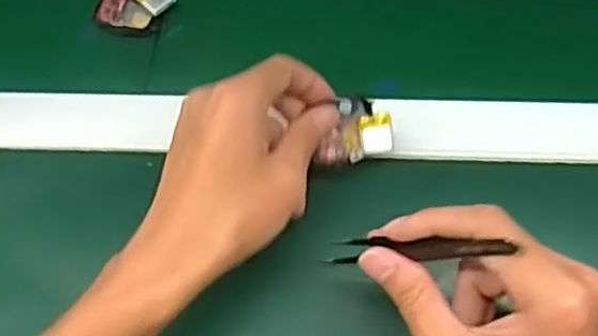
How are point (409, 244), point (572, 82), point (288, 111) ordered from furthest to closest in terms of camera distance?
point (572, 82) > point (288, 111) > point (409, 244)

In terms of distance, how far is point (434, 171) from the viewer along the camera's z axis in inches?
17.49

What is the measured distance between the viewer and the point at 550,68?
19.97 inches

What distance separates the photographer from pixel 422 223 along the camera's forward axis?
33.8cm

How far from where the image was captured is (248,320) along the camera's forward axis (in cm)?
42.5

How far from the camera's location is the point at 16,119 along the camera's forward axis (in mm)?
496

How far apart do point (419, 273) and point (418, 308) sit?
17 mm

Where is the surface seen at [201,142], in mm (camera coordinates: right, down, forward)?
(-47, -13, 362)

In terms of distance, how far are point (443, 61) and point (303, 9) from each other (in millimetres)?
109

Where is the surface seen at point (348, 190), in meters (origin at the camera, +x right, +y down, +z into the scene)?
(0.029, 0.013, 0.435)

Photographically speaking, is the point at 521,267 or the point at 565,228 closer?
the point at 521,267

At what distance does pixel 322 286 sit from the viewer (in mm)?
426

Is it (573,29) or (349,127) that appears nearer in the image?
(349,127)

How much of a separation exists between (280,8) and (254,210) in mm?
216

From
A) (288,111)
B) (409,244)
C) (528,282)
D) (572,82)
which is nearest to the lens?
(528,282)

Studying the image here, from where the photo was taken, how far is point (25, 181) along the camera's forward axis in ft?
1.702

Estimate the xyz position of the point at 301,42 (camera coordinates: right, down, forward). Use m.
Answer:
(0.002, -0.090, 0.526)

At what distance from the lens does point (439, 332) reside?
0.323m

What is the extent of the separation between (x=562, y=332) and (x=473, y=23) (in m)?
0.286

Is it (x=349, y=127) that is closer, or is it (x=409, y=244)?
(x=409, y=244)

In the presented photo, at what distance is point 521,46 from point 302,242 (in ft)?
0.715

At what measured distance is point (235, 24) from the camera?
0.523 metres

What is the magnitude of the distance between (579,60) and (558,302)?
0.831 feet
